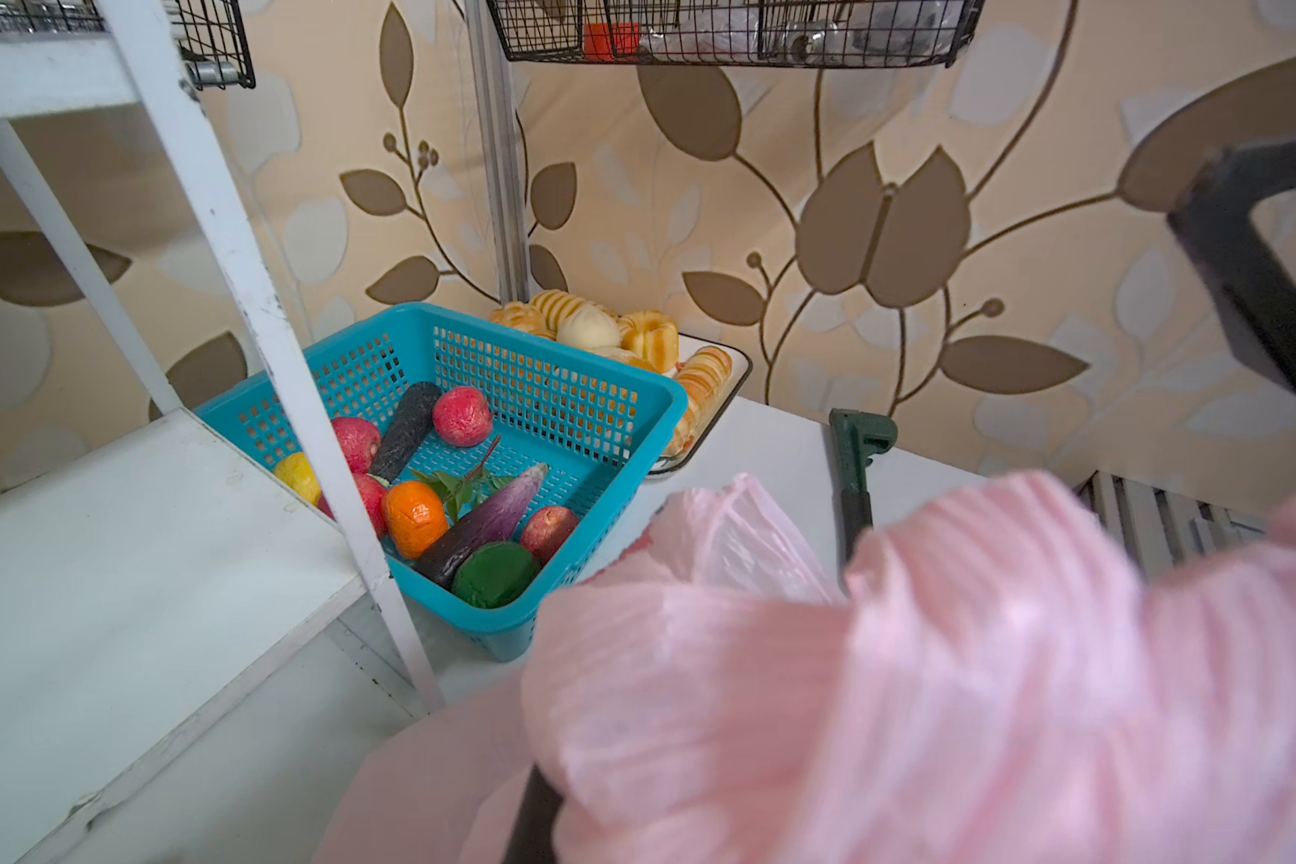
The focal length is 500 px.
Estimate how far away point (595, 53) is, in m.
0.43
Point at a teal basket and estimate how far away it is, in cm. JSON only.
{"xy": [584, 413], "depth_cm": 48.2}
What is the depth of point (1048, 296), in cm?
44.4
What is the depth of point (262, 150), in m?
0.46
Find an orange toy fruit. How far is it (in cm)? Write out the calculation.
Position in the image: (415, 513)
Edge pixels: (399, 484), (430, 546)
Apparent span = sqrt((430 - 399)^2 + (546 - 484)^2) = 69 px
True span: about 5.2 cm
Depth = focal length * true span / apparent span = 500 * 5.2 / 69 = 37.7 cm
